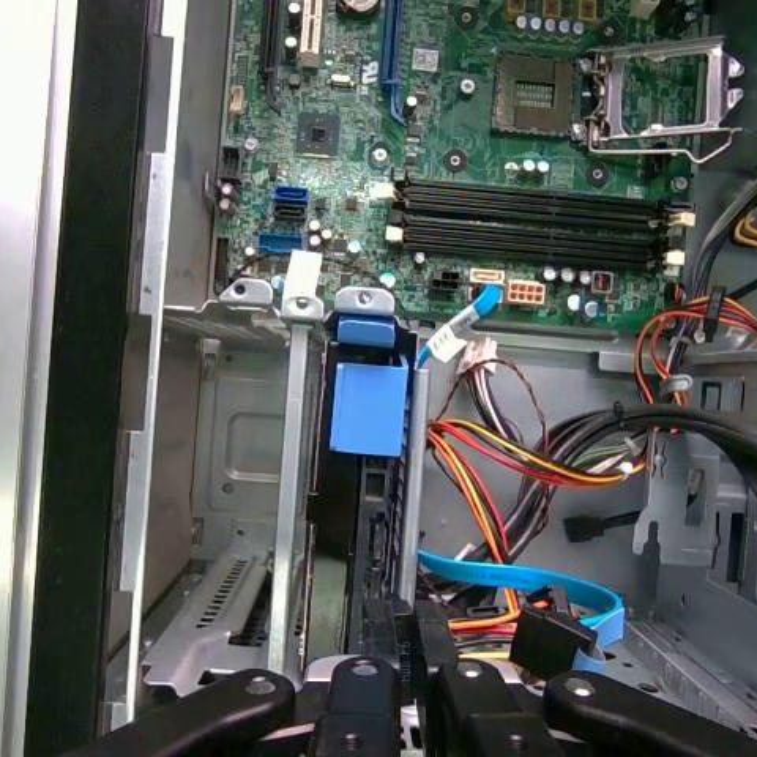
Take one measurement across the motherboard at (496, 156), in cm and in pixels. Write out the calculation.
Real size ≈ 24.6 cm
Opposite edges: (223, 140), (691, 168)
Size in the image = √((691 − 223)² + (168 − 140)²) = 469 px
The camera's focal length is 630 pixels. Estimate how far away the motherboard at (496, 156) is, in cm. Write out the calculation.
Depth = focal length × real size / size in the image = 630 × 24.6 / 469 = 33.0 cm
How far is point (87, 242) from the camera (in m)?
0.164
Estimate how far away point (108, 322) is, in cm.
16.5
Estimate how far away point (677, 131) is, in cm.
30.8
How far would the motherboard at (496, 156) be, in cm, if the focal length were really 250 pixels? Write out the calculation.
Depth = focal length × real size / size in the image = 250 × 24.6 / 469 = 13.1 cm
